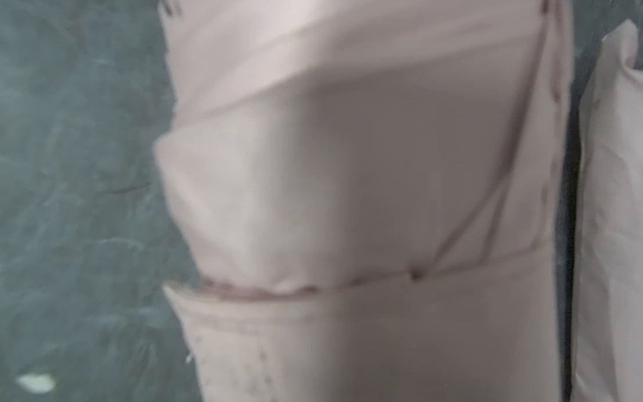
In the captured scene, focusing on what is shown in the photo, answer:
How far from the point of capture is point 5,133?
0.09 m

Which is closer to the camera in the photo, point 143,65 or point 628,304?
point 143,65

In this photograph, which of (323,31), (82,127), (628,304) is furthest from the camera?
(628,304)

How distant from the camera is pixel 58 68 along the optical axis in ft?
0.31

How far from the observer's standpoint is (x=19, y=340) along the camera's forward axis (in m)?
0.10

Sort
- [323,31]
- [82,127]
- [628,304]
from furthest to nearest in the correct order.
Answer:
1. [628,304]
2. [82,127]
3. [323,31]

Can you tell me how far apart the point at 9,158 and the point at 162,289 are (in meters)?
0.04

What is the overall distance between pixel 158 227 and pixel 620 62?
15.4cm

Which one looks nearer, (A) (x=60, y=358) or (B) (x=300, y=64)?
(B) (x=300, y=64)

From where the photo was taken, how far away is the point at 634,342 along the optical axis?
0.421ft

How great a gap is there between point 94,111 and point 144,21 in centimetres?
2.3

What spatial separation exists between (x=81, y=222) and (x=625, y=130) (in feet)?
0.53

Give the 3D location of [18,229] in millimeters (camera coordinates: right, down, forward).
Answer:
(-65, 6, 95)

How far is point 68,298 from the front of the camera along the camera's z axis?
9.8cm

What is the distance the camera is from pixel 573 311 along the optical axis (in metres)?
0.15

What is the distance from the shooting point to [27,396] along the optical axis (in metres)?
0.10

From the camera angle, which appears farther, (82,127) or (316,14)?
(82,127)

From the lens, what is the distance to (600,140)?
0.419ft

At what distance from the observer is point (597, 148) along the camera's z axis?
129 mm

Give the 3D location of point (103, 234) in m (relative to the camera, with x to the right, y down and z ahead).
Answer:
(-0.050, 0.007, 0.099)

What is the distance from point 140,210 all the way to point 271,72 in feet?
0.21

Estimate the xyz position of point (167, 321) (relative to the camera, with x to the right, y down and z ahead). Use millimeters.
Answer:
(-38, 28, 105)

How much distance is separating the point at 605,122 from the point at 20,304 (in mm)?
175
